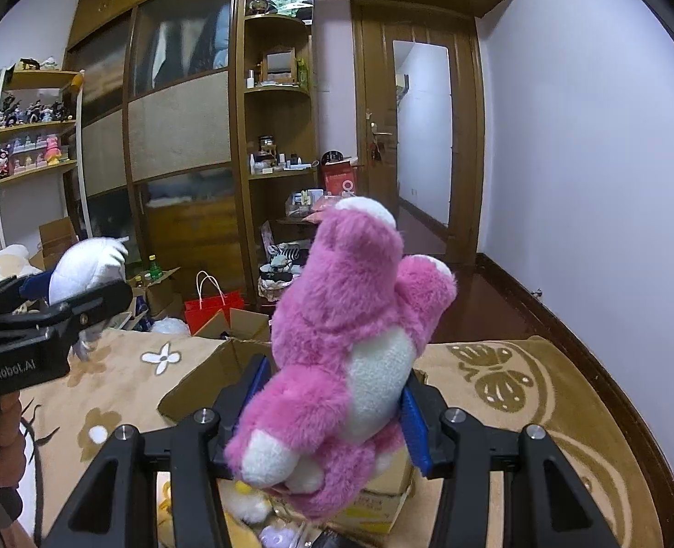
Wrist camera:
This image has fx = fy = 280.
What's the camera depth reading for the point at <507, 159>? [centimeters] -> About 152 cm.
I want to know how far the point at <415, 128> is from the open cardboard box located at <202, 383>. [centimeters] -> About 211 cm.
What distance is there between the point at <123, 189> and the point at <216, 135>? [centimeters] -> About 72 cm.
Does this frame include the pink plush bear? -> Yes.
